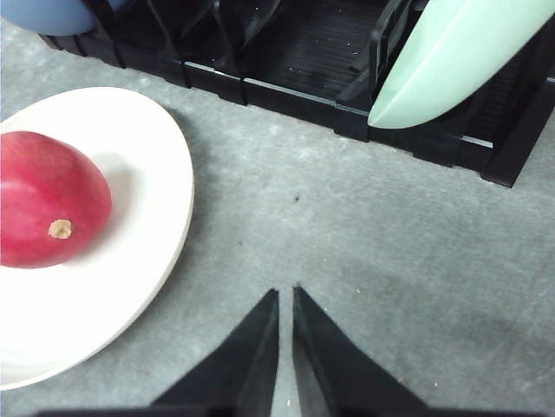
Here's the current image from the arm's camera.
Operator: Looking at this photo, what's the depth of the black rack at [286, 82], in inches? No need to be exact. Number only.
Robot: 11
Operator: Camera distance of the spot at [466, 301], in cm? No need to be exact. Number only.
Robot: 19
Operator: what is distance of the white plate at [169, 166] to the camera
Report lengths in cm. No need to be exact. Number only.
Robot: 26
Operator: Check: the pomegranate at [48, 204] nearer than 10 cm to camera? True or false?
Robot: False
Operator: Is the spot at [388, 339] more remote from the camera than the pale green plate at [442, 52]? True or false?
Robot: True
